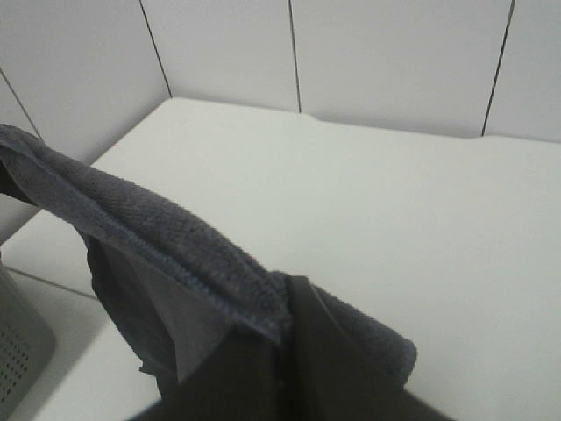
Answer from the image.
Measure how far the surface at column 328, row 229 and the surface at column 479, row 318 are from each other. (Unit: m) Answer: 0.253
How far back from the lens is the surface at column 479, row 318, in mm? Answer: 587
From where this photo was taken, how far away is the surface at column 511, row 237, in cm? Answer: 68.0
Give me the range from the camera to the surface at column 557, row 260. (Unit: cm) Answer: 64.4
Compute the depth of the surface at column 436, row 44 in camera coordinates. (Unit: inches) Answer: 31.0
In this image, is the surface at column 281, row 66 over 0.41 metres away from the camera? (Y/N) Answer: Y
